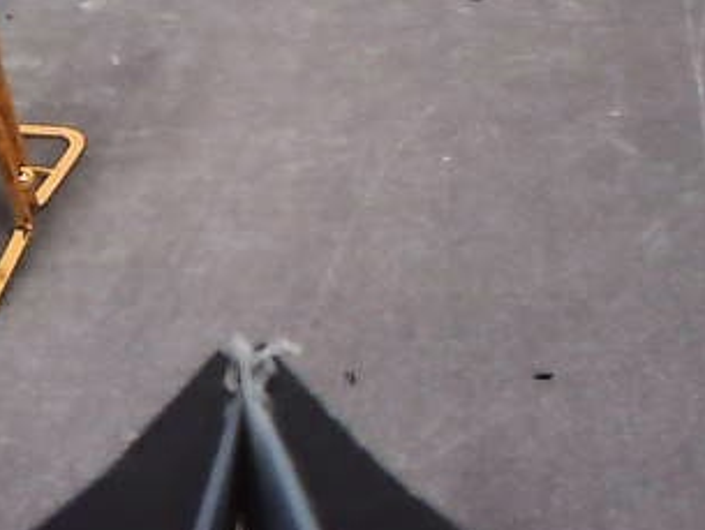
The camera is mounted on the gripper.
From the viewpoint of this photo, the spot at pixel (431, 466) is 27.2cm away.
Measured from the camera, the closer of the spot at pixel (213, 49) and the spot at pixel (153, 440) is the spot at pixel (153, 440).
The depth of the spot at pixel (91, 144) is 39.2cm.
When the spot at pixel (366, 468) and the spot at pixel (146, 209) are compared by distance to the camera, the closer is the spot at pixel (366, 468).
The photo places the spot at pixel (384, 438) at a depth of 27.9cm.
